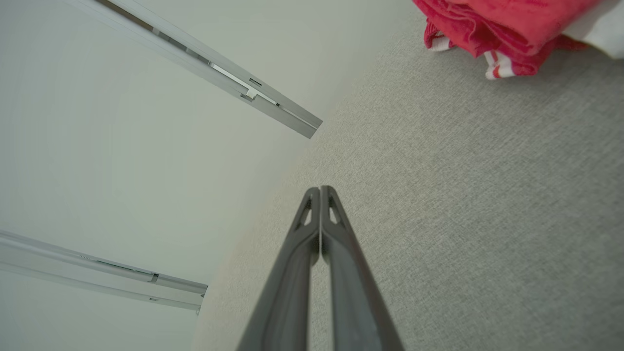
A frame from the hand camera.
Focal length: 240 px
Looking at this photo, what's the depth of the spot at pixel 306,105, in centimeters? 72.8
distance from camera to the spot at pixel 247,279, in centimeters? 39.7
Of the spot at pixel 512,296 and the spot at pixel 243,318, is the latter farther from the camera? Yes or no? yes
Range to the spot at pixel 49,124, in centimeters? 61.9
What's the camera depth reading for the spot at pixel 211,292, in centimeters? 57.4
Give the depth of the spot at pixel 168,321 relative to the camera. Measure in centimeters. 104.5
